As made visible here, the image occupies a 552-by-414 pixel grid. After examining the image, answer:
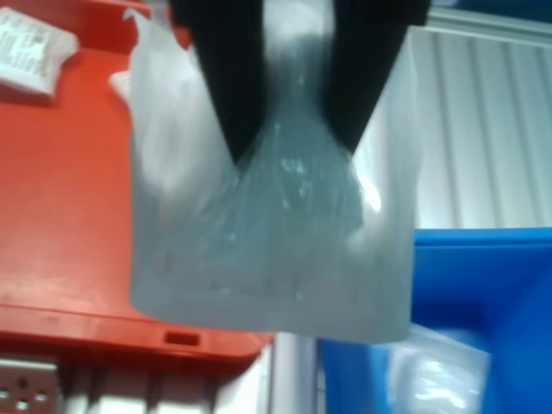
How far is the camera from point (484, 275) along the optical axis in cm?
36.8

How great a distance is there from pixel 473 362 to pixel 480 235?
0.442 feet

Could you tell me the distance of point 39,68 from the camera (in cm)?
43.5

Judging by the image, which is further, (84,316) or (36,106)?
(36,106)

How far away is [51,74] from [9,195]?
0.11 meters

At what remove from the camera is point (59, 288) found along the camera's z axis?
391 mm

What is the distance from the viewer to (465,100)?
0.54m

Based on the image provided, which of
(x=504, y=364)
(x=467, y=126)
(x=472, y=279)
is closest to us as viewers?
(x=472, y=279)

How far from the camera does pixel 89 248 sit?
40.7 cm

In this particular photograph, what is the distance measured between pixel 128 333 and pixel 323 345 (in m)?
0.15

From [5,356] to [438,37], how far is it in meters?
0.50

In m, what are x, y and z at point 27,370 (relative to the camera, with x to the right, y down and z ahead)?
(-0.156, 0.106, 0.332)

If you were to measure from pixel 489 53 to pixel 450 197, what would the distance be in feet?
0.63

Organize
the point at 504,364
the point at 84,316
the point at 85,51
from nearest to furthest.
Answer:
the point at 84,316 → the point at 504,364 → the point at 85,51

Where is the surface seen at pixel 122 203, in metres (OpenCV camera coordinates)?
(-0.125, 0.001, 0.428)

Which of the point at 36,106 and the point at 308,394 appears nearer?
the point at 308,394

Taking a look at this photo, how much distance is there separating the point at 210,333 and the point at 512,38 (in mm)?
480

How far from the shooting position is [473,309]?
1.401 ft

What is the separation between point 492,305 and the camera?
1.349ft

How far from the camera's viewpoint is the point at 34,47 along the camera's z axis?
439 millimetres

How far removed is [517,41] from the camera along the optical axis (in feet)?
1.92

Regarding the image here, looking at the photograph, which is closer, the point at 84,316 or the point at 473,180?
the point at 84,316

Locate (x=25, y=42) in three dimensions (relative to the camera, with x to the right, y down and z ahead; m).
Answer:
(-0.207, -0.131, 0.439)
